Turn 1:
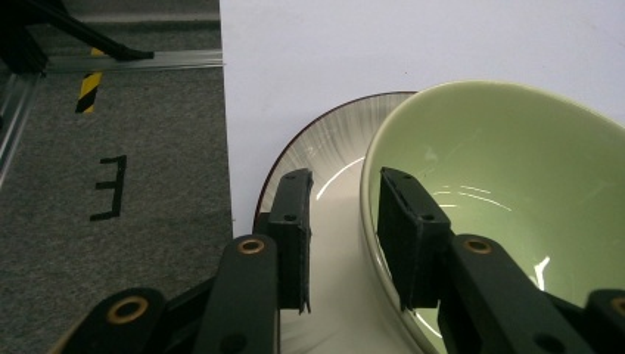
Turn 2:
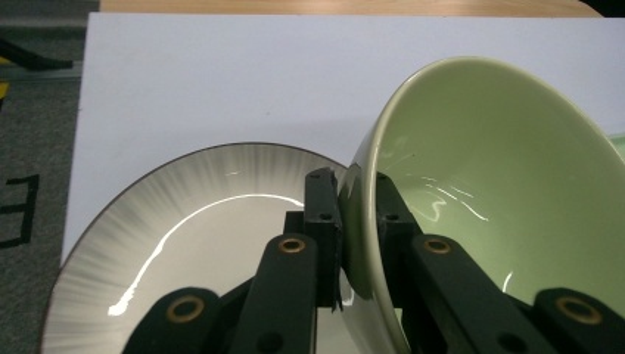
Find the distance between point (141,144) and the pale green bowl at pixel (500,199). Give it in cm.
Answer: approx. 22.0 centimetres
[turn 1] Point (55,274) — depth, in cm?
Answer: approx. 69.8 centimetres
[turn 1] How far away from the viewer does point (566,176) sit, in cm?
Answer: approx. 14.7 centimetres
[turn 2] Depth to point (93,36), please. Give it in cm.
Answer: approx. 27.4 centimetres
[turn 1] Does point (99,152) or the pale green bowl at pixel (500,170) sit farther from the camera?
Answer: point (99,152)
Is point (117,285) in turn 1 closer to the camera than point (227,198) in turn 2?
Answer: no
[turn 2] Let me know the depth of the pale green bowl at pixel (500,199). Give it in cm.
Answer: approx. 13.8 centimetres
